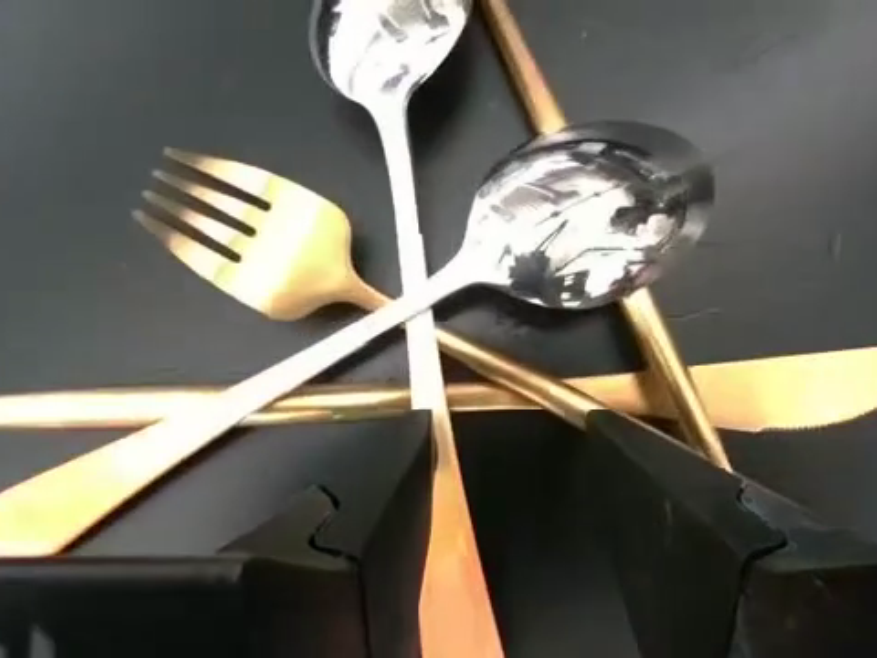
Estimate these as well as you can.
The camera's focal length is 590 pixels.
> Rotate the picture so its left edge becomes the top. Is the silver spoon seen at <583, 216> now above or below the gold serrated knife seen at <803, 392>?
Above
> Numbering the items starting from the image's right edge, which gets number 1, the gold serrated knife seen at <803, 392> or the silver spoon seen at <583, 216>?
The gold serrated knife
